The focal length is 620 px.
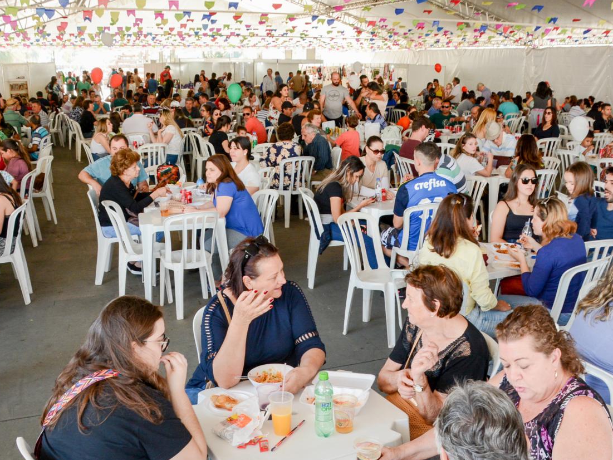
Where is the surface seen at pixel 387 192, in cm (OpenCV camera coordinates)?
(73, -33, 561)

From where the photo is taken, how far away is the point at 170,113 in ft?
30.3

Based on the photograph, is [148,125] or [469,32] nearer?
[148,125]

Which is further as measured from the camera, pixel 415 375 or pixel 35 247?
pixel 35 247

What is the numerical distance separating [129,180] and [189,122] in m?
5.87

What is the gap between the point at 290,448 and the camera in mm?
1887

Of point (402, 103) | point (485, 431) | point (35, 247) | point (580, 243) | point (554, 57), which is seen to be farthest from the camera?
point (554, 57)

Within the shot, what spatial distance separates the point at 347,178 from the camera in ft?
17.4

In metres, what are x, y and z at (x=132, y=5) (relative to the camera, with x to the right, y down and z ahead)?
(-6.75, -8.70, 24.30)

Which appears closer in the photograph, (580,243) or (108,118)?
(580,243)

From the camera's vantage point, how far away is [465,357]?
2.33 metres

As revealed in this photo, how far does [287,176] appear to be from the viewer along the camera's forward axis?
7132mm

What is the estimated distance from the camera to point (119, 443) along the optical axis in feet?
5.42

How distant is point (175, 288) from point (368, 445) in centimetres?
330

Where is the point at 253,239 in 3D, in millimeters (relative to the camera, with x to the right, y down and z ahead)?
(-218, 37, 2549)

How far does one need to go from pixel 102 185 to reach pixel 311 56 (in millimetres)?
23817

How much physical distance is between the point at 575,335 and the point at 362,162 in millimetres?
3394

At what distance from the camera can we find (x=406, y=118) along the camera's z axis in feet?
33.7

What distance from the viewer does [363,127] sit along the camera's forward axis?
9.63m

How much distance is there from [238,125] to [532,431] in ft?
33.1

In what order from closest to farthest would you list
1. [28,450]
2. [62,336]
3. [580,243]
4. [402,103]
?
[28,450], [580,243], [62,336], [402,103]

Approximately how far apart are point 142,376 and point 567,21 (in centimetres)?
1595

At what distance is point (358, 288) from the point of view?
504cm
